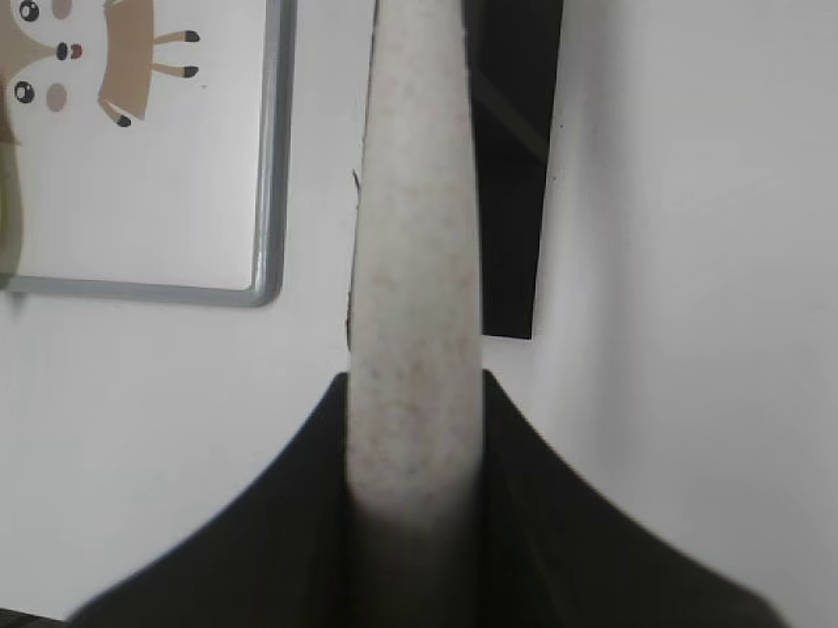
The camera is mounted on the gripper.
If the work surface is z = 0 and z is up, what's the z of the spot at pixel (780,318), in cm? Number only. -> 0.0
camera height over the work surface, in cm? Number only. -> 27.7
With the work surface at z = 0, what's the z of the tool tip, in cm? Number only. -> 15.9
